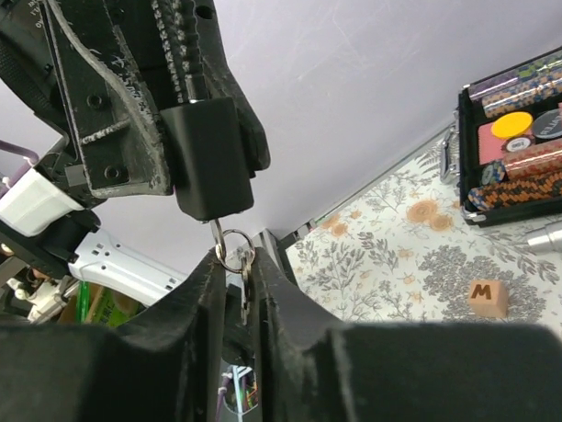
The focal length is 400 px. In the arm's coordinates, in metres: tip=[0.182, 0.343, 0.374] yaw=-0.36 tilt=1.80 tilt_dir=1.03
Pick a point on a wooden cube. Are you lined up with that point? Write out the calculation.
Wooden cube: at (488, 295)
Going straight down, the gripper lands at: (237, 254)
Gap right in the picture ~ 0.071 m
Gap up in the picture ~ 0.185 m (measured parallel to the ground, though from here the point appears below the landing spot)
Picture right, in the arm's axes = (cos(yaw), sin(yaw)) = (cos(-0.36), sin(-0.36)) = (0.936, -0.352)
Picture up, in the arm's axes = (-sin(yaw), cos(yaw)) = (0.352, 0.936)
Move = gap right * picture right + gap up * picture up = 0.071 * (0.936, -0.352) + 0.185 * (0.352, 0.936) = (0.132, 0.148) m
Goal = tip + move = (0.182, 0.343) + (0.132, 0.148) = (0.314, 0.491) m
Length of the move = sqrt(0.132**2 + 0.148**2) = 0.198 m
Lined up (within 0.02 m)? 0.198 >= 0.02, so no
